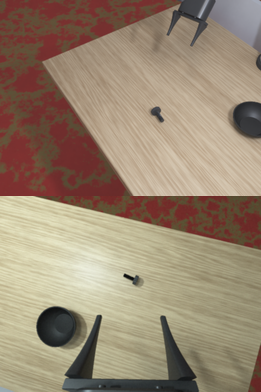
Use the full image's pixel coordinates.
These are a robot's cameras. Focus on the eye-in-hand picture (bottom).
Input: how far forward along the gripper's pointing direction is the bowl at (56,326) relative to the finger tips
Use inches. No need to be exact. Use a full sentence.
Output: Along where the gripper points, the separation between its tips and the bowl at (56,326) is 4 inches.
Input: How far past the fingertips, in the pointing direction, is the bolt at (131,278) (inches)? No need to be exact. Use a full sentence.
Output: Counting only the direction the gripper points, the bolt at (131,278) is ahead of the jaw tips by 8 inches.
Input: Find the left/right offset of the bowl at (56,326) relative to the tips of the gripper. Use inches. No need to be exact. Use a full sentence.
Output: Lining my fingers up with the bowl at (56,326) takes a sideways move of 9 inches left.
